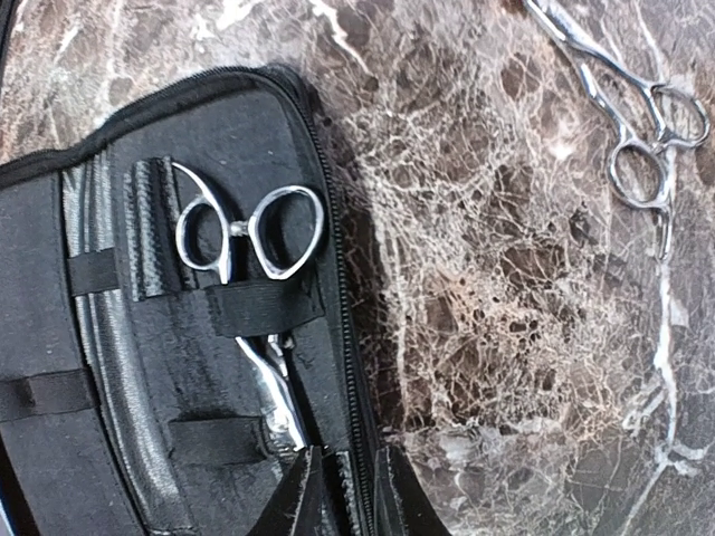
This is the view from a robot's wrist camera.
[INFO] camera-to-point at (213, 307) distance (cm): 13
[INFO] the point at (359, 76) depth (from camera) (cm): 13
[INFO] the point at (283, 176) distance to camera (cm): 12
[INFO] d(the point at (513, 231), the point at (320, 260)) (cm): 6
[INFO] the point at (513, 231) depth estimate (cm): 12
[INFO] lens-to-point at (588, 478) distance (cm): 11
